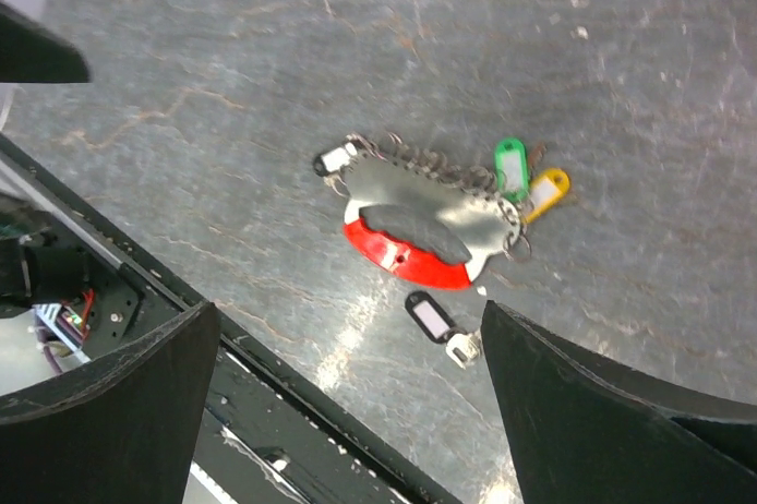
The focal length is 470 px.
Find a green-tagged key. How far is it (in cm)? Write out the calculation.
Pixel: (509, 148)
Endpoints: (509, 139), (515, 202)
Span in pixels = √((515 - 509)² + (202 - 139)²) = 63 px
Physical span ≈ 5.0 cm
Distance from the camera = focal length × physical span / span in pixels = 470 × 5.0 / 63 = 37.3 cm
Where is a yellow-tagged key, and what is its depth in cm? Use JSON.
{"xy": [552, 183], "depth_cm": 34.3}
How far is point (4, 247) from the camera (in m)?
0.43
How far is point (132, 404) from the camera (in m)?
0.09
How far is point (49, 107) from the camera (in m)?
0.57
